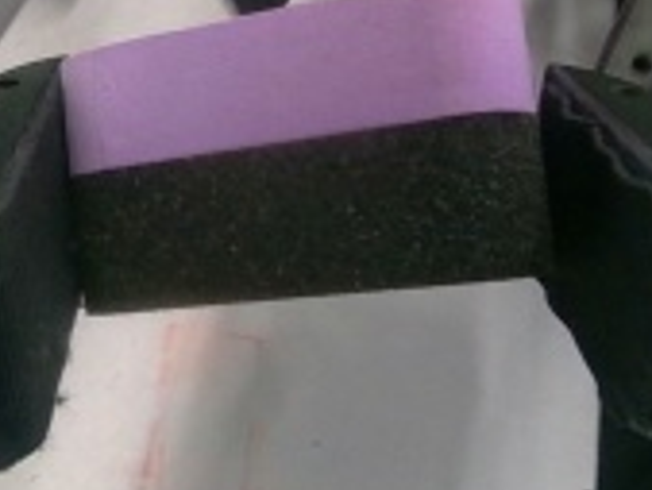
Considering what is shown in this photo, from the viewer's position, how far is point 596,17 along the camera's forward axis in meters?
0.321

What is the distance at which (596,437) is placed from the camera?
22.9 cm

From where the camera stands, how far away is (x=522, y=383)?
23.1cm

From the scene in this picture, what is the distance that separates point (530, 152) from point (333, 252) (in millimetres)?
26

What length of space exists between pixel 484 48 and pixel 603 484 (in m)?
0.158

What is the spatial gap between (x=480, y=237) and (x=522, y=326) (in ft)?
0.467

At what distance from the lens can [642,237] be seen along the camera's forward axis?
0.091 m

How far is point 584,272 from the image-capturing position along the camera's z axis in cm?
10.5

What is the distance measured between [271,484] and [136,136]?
116 millimetres

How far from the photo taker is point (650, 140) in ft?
0.307

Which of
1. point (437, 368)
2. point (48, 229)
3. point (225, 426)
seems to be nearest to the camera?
point (48, 229)

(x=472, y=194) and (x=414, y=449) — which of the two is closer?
(x=472, y=194)

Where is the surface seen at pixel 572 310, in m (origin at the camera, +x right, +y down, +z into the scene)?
(0.031, 0.008, 0.109)

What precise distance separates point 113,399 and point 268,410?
37 millimetres

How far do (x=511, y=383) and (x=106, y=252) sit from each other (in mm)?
150

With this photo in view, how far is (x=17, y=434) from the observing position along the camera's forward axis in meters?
0.085

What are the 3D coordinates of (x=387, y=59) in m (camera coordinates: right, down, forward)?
(0.007, -0.022, 0.099)

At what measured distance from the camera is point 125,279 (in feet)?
0.351

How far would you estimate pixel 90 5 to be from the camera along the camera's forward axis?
0.246 meters

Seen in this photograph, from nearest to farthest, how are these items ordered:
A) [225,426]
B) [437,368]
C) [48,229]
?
[48,229]
[225,426]
[437,368]

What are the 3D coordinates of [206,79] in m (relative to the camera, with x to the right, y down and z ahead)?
(-0.015, -0.020, 0.101)

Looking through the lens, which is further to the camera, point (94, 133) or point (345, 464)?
point (345, 464)
